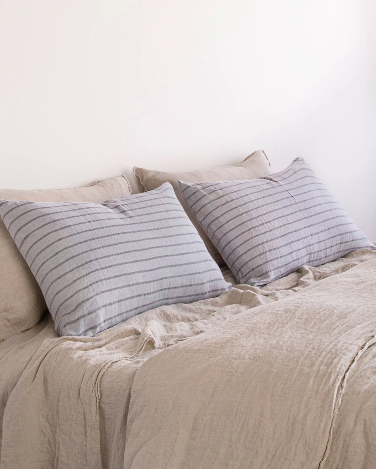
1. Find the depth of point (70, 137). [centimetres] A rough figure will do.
~314 centimetres
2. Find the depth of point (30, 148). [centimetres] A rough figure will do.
~302 centimetres
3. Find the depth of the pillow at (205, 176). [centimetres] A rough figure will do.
~340 centimetres
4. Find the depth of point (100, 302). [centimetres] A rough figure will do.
~255 centimetres
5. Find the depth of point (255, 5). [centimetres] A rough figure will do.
~392 centimetres
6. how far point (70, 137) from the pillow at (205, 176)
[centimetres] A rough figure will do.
~62 centimetres
